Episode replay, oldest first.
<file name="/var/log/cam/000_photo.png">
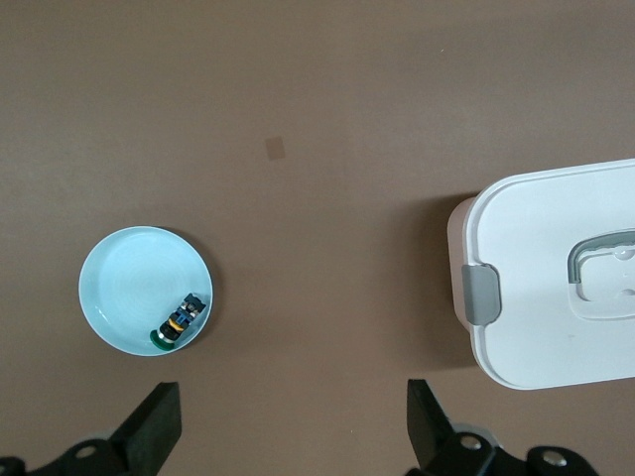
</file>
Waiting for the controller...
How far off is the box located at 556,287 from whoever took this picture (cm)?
40.3
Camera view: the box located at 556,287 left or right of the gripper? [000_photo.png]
right
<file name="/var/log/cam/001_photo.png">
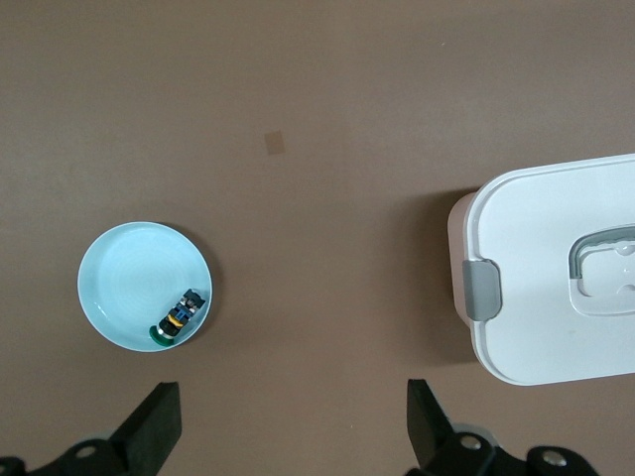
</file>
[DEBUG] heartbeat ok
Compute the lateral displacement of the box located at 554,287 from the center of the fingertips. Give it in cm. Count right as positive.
+25.6
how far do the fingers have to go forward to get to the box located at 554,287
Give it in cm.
23.8
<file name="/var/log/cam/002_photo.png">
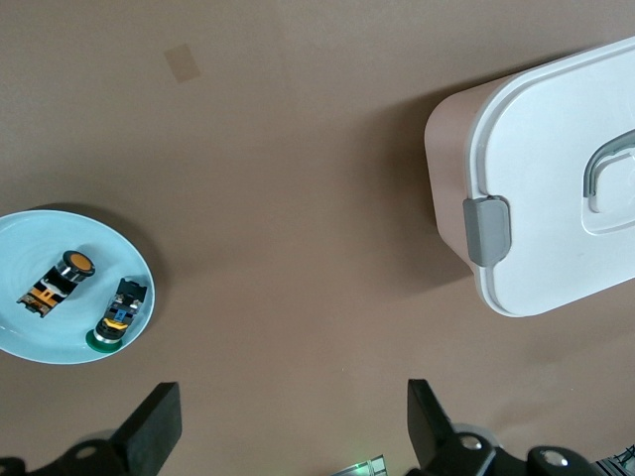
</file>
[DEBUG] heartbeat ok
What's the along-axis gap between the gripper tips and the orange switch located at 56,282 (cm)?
21.7
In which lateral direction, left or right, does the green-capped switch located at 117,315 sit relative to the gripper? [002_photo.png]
left
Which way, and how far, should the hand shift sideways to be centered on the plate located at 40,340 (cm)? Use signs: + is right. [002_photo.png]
-31.1
